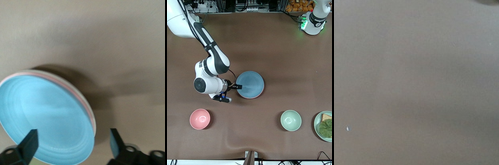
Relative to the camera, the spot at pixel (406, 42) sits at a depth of 60.5 cm.
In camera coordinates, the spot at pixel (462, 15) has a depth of 60.7 cm.
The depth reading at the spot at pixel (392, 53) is 60.6 cm.
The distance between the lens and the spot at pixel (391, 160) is 65.6 cm.
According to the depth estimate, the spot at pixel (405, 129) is 64.4 cm from the camera.
